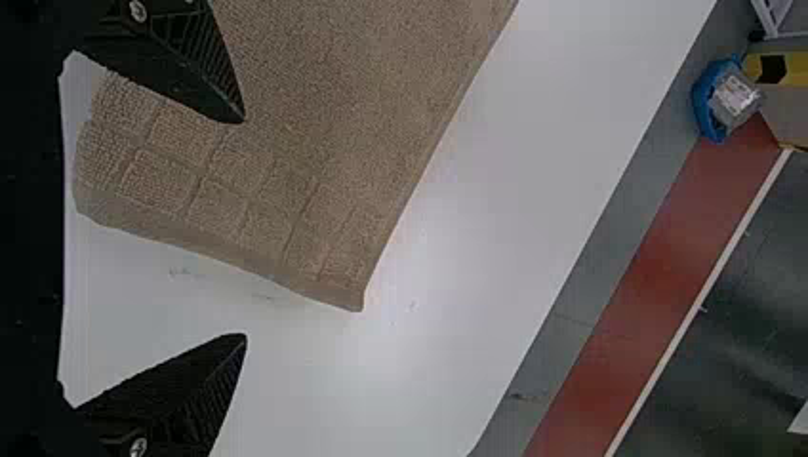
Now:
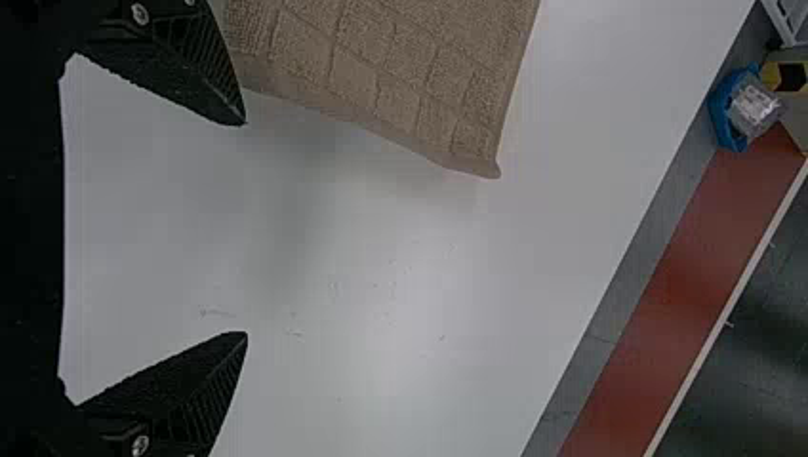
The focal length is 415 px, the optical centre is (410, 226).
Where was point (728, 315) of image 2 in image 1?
[704, 299]
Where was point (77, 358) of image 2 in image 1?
hidden
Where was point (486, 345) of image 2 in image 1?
[454, 318]
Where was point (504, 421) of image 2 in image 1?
[470, 392]
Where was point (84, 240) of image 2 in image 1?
hidden
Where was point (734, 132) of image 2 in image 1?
[715, 122]
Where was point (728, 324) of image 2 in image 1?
[702, 309]
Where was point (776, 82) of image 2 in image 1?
[757, 74]
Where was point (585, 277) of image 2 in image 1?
[552, 255]
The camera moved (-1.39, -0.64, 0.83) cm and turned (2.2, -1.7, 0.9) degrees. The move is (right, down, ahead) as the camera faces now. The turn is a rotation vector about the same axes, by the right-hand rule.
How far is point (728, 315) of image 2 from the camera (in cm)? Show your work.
Same point in image 1: (704, 299)
Lens distortion: small
With the camera's turn undone = (704, 299) rotated by (-2.2, 1.7, -0.9) degrees = (726, 312)
Disparity in y = 312 − 315 = -3 px, too small to triangulate
Estimated depth ≈ 243.3 cm
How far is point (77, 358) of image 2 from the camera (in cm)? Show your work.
Same point in image 1: hidden, so can't triangulate
Estimated depth ≈ 20.6 cm
